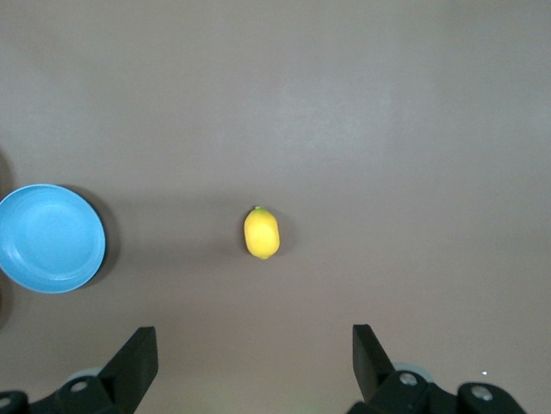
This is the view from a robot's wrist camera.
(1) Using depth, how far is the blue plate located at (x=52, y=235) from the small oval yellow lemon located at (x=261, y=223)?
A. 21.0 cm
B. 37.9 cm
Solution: B. 37.9 cm
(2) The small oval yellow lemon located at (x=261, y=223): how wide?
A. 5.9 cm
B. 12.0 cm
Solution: A. 5.9 cm
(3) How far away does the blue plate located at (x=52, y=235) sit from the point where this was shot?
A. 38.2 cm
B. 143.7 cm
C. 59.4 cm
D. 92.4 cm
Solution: C. 59.4 cm
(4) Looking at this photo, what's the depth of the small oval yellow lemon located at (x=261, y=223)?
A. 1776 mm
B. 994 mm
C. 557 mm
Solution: C. 557 mm
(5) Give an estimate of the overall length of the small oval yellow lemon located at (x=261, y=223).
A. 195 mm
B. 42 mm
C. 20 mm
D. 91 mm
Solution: D. 91 mm
